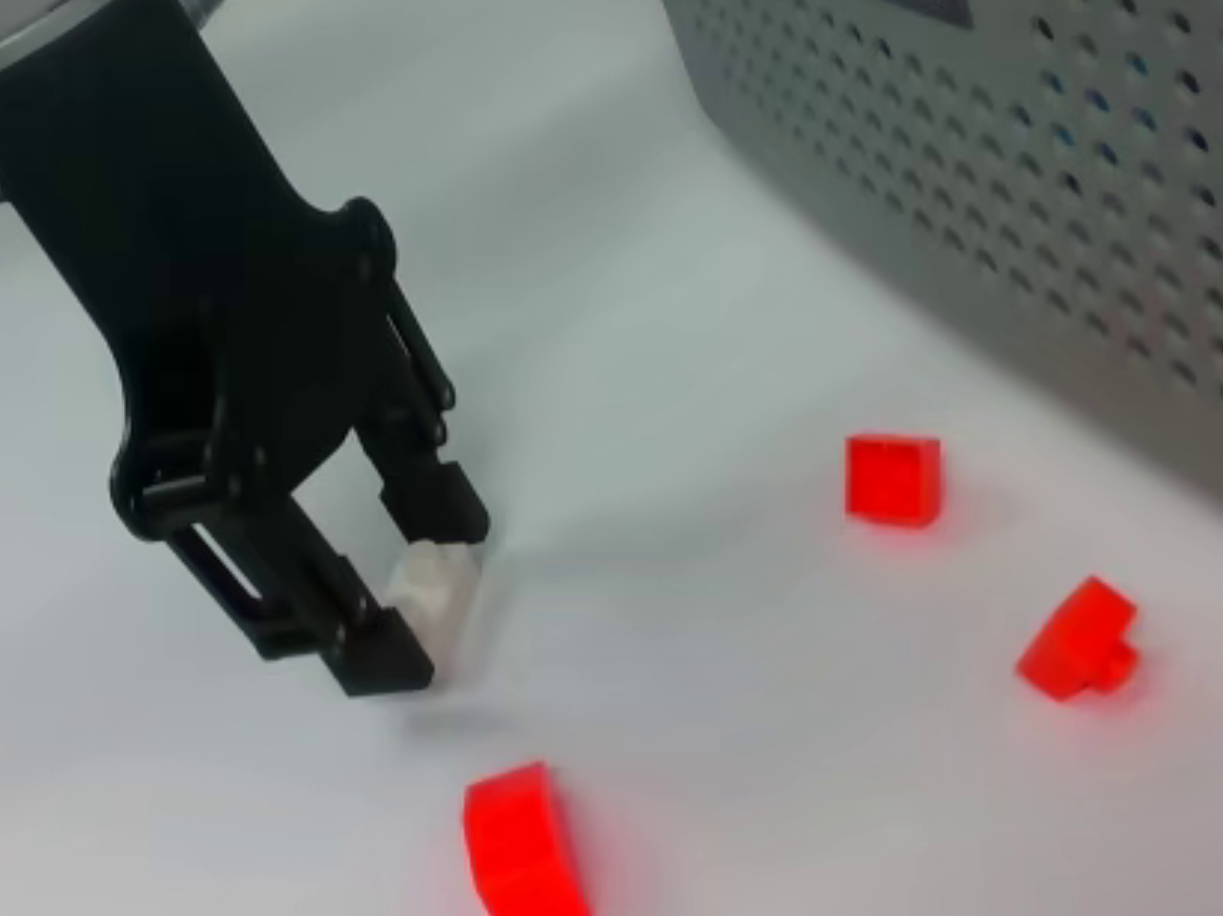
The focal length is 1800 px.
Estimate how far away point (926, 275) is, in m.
0.384
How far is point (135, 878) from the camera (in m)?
0.363
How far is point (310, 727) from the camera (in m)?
0.378
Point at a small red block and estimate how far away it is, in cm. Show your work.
Pixel: (1084, 652)
Edge pixels: (1051, 698), (1126, 598)
Size in pixels = sqrt((1126 - 1051)^2 + (698 - 598)^2) = 125 px
Actual size ≈ 2.1 cm
Distance = focal length * actual size / size in pixels = 1800 * 2.1 / 125 = 30.2 cm
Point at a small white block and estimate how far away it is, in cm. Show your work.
Pixel: (435, 581)
Edge pixels: (388, 589), (464, 615)
Size in pixels = sqrt((464 - 388)^2 + (615 - 589)^2) = 80 px
Actual size ≈ 1.8 cm
Distance = focal length * actual size / size in pixels = 1800 * 1.8 / 80 = 40.5 cm
